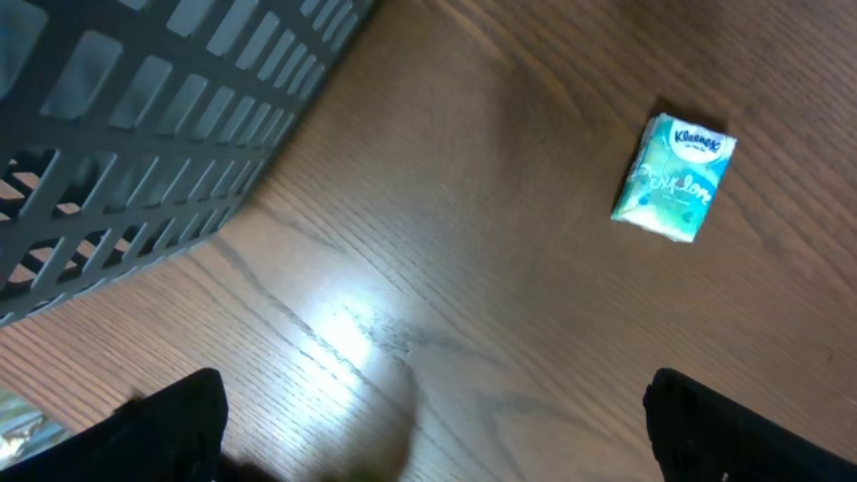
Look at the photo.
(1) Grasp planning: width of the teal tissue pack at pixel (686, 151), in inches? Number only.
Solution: 2.1
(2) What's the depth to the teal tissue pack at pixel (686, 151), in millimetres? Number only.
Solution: 280
